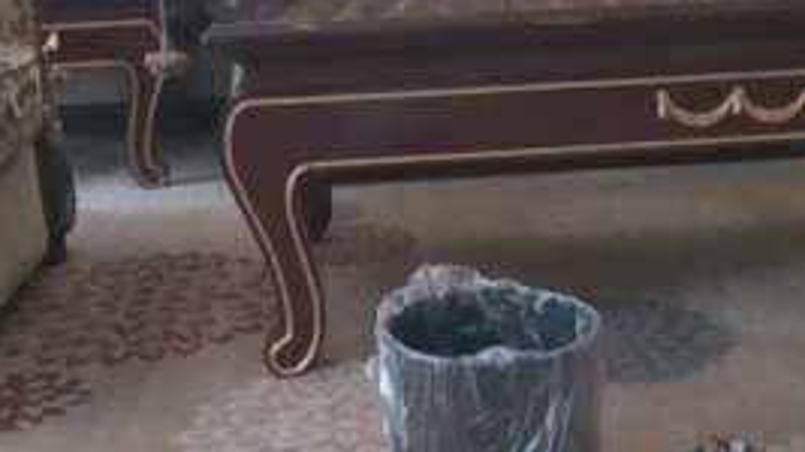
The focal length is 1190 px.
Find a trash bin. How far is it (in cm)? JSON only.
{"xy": [489, 363], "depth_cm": 108.5}
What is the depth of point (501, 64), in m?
1.636
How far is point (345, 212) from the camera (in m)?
2.633
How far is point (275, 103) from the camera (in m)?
1.624
